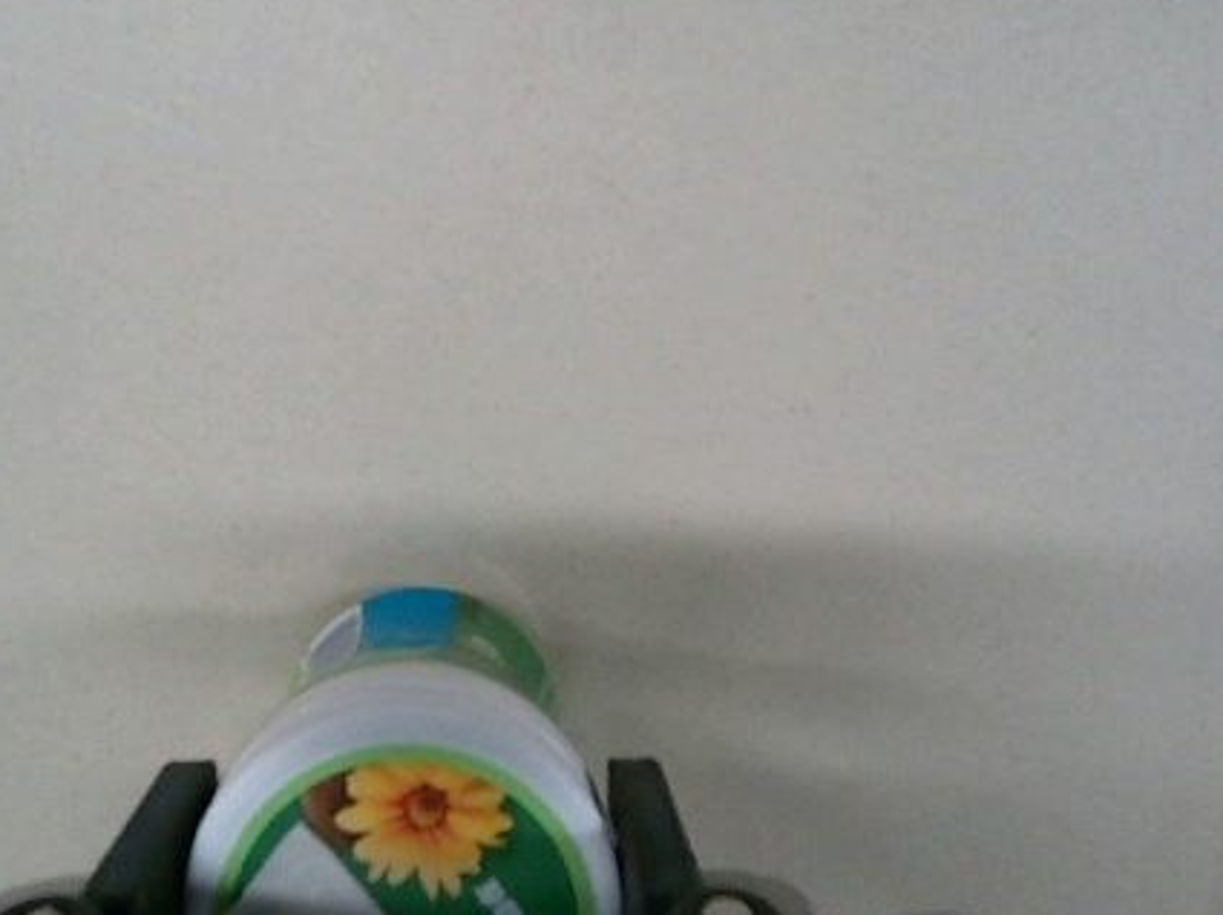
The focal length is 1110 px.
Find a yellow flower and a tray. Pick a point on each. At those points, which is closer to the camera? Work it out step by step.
Yellow flower: pixel (430, 818), depth ~ 13.2 cm
Tray: pixel (162, 194), depth ~ 21.1 cm
Depths: 13.2 < 21.1
Closer: yellow flower
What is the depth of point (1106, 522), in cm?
21.7
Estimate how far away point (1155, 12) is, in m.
0.208
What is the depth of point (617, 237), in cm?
21.2
